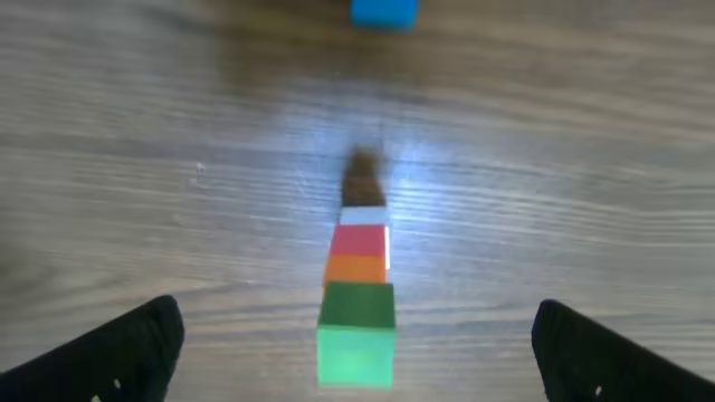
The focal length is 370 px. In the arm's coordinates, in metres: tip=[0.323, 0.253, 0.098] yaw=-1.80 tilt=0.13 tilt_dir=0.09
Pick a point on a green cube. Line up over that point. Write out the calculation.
Green cube: pixel (355, 323)
Spot straight below the gripper: (367, 184)
Gap right in the image ≈ -0.001 m
Gap up in the image ≈ -0.020 m
Image right, in the arm's axes = (cos(yaw), sin(yaw)) = (cos(-1.80), sin(-1.80)) = (-0.227, -0.974)
Image up, in the arm's axes = (-sin(yaw), cos(yaw)) = (0.974, -0.227)
Move = gap right × image right + gap up × image up = -0.001 × (-0.227, -0.974) + (-0.020) × (0.974, -0.227) = (-0.019, 0.006) m
Target = tip + move = (0.323, 0.253) + (-0.019, 0.006) = (0.304, 0.259) m
Distance to move = √((-0.019)² + 0.006²) = 0.01992 m
Lined up before the move (within 0.02 m)? 0.01992 < 0.02, so yes
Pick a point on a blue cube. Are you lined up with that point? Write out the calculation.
Blue cube: pixel (383, 17)
Spot straight below the gripper: (367, 184)
Gap right in the image ≈ 0.004 m
Gap up in the image ≈ 0.082 m
Image right, in the arm's axes = (cos(yaw), sin(yaw)) = (cos(-1.80), sin(-1.80)) = (-0.227, -0.974)
Image up, in the arm's axes = (-sin(yaw), cos(yaw)) = (0.974, -0.227)
Move = gap right × image right + gap up × image up = 0.004 × (-0.227, -0.974) + 0.082 × (0.974, -0.227) = (0.079, -0.023) m
Target = tip + move = (0.323, 0.253) + (0.079, -0.023) = (0.402, 0.230) m
Distance to move = √(0.079² + (-0.023)²) = 0.082 m
Lined up (within 0.02 m)? 0.082 ≥ 0.02, so no
